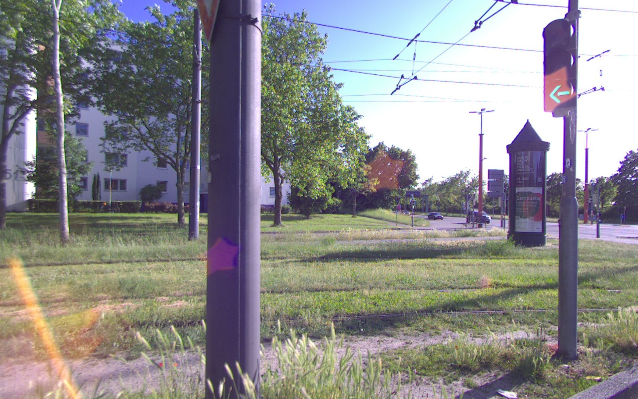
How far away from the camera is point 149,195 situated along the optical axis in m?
40.0

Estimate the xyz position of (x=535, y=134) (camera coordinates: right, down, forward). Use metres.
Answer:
(9.43, -2.71, 15.82)

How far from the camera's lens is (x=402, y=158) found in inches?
2556

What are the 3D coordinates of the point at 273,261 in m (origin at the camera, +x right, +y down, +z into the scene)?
(-1.16, 1.51, 9.17)

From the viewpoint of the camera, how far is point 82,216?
26.6 m

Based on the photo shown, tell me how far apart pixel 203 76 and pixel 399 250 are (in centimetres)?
1058

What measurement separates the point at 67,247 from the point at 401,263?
8.58 metres

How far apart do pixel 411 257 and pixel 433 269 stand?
214 centimetres

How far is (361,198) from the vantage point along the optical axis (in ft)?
199

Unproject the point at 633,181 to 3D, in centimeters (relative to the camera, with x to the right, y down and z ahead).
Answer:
(6384, -344, 7355)

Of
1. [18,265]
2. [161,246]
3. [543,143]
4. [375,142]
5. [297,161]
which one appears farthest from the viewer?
[375,142]

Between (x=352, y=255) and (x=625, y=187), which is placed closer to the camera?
(x=352, y=255)

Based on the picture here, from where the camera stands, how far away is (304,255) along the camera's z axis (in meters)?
10.7

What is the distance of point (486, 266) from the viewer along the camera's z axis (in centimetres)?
931

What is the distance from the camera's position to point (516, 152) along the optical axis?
16071 mm

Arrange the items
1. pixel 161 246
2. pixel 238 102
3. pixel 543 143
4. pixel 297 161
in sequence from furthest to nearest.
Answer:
pixel 297 161, pixel 543 143, pixel 161 246, pixel 238 102

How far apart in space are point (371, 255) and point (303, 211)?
103 feet

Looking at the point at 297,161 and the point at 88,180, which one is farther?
the point at 88,180

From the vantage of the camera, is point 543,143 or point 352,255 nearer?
point 352,255

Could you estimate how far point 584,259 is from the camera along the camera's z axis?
38.3 feet

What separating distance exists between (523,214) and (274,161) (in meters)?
18.0

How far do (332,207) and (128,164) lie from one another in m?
26.9

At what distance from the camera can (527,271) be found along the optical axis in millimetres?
8586
